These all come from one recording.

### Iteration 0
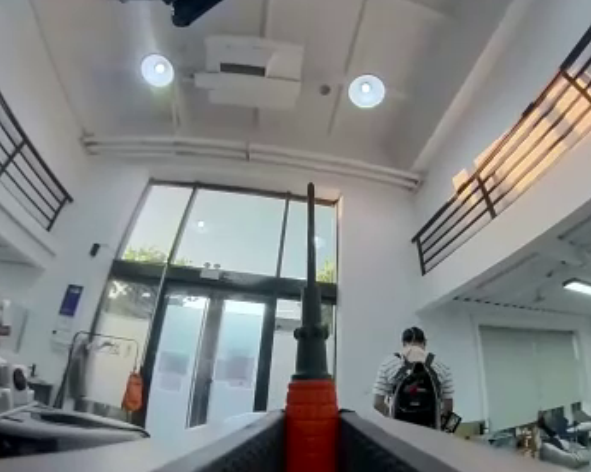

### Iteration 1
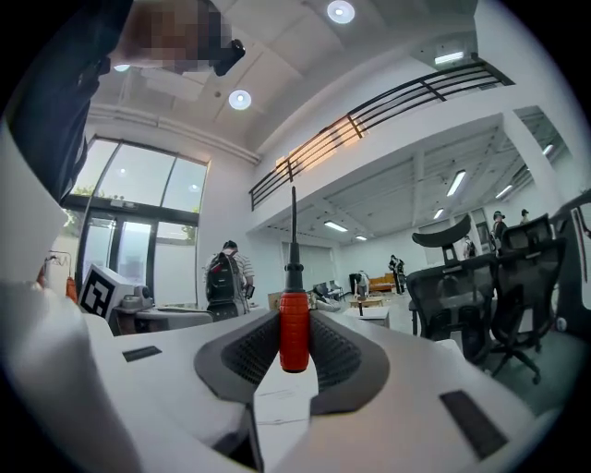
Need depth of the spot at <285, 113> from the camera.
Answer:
Approx. 2.99 m
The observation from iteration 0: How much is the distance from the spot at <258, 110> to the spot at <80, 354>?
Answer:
Approx. 4.92 m
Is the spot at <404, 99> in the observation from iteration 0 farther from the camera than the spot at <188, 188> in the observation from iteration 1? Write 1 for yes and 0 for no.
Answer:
1
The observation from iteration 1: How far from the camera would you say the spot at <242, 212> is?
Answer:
Approx. 3.58 m
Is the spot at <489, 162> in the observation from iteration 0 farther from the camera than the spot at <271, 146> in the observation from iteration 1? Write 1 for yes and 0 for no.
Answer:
0
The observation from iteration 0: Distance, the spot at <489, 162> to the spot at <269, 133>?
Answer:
Approx. 3.81 m
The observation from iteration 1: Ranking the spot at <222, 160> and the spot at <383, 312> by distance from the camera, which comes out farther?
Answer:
The spot at <222, 160>
